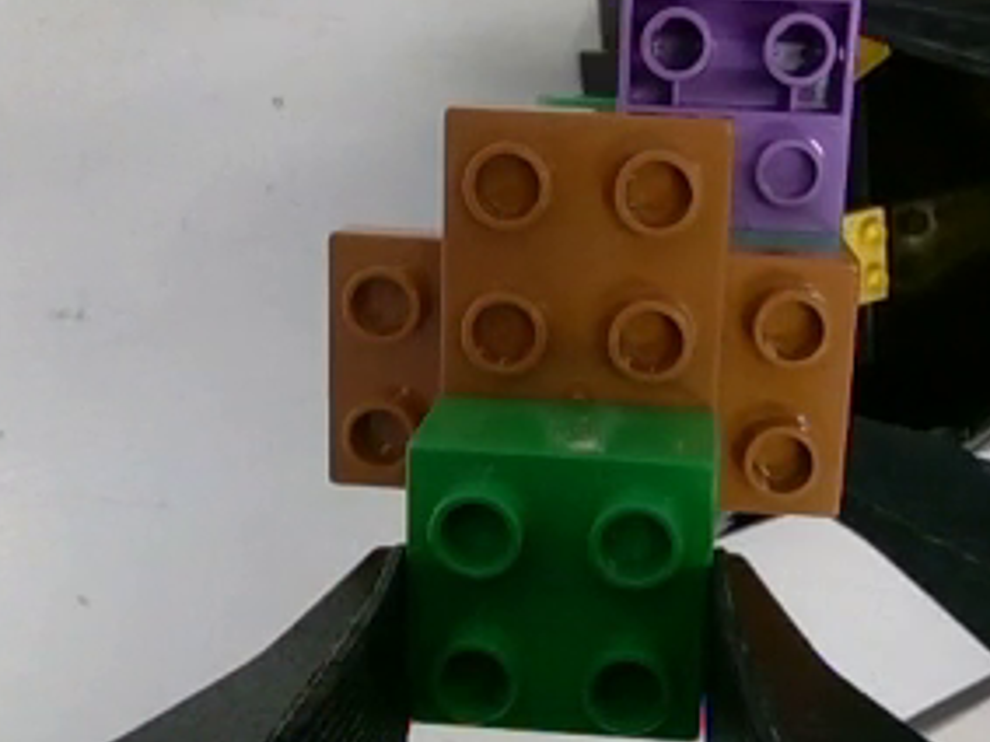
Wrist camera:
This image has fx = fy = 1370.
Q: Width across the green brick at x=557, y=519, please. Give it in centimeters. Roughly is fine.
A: 3 cm
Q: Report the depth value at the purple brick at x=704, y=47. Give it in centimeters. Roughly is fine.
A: 18 cm
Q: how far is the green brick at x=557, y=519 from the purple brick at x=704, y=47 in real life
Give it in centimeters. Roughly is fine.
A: 7 cm
